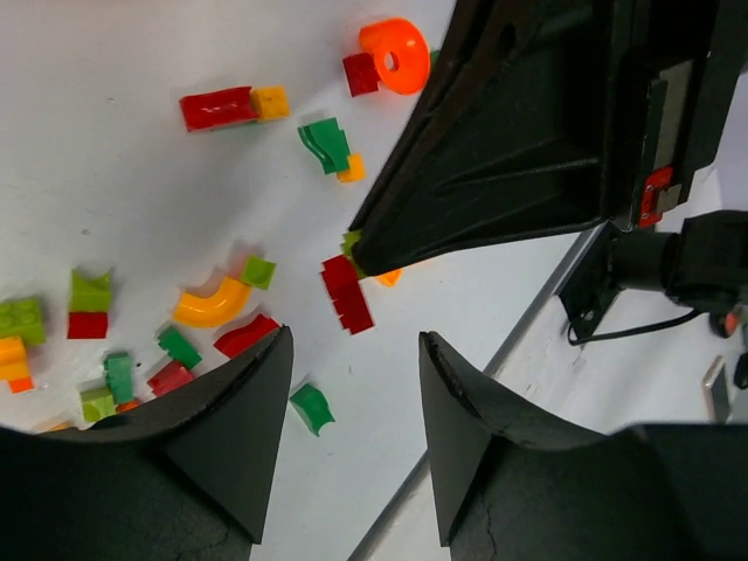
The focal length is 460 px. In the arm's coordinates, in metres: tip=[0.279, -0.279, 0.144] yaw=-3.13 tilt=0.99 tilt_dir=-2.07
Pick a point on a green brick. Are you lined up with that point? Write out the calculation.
Green brick: at (19, 314)
Where the gripper would land, going straight down: (230, 302)
Gap right in the image ~ -0.091 m
Gap up in the image ~ -0.001 m
Image right, in the arm's axes = (cos(yaw), sin(yaw)) = (cos(-3.13), sin(-3.13)) = (-1.000, -0.012)
Image up, in the arm's axes = (-sin(yaw), cos(yaw)) = (0.012, -1.000)
Move = gap right * image right + gap up * image up = -0.091 * (-1.000, -0.012) + (-0.001) * (0.012, -1.000) = (0.091, 0.002) m
Goal = tip + move = (0.279, -0.279) + (0.091, 0.002) = (0.370, -0.277) m
Distance to move = sqrt(0.091**2 + 0.002**2) = 0.091 m
Lined up (within 0.02 m)? 0.091 >= 0.02, so no
